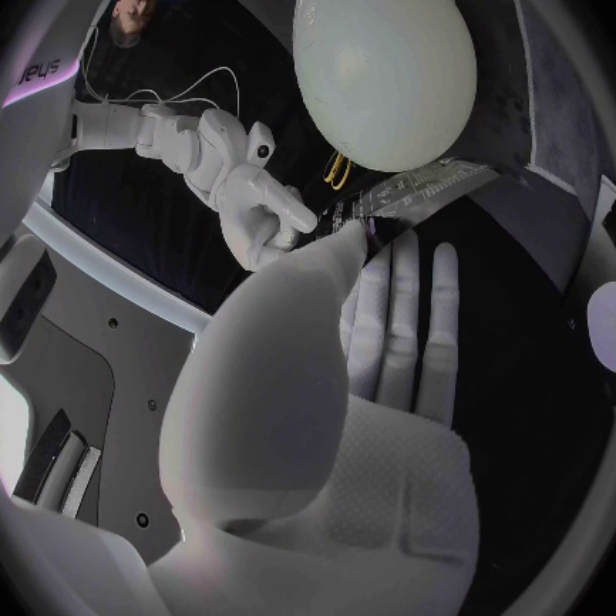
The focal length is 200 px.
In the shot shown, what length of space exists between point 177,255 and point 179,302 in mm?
384

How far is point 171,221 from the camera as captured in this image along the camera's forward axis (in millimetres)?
974

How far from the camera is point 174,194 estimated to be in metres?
0.868

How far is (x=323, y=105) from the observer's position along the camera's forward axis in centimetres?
11.3

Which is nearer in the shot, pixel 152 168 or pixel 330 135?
pixel 330 135

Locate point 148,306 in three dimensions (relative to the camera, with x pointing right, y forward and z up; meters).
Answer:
(-1.267, 1.218, -0.005)

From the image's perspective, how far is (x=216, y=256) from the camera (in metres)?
1.192

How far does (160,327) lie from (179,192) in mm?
874

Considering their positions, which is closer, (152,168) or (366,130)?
(366,130)

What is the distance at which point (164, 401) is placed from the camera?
43.18 inches

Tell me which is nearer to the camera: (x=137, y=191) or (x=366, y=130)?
(x=366, y=130)

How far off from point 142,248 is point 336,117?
1.584 m

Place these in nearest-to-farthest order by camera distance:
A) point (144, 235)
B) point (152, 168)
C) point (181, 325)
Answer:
point (152, 168) < point (144, 235) < point (181, 325)

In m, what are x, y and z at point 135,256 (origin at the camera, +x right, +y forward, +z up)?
(-1.344, 1.116, 0.306)

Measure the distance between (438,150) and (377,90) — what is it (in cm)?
7.1

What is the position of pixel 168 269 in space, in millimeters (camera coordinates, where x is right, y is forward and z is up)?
(-1069, 1231, 227)

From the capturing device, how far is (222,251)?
1164 millimetres

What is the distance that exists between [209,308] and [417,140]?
1701mm

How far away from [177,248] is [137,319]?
582 mm

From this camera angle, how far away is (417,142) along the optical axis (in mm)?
110

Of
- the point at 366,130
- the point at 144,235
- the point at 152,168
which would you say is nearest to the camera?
the point at 366,130

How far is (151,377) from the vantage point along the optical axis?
1.082 metres

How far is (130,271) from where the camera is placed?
115.1cm
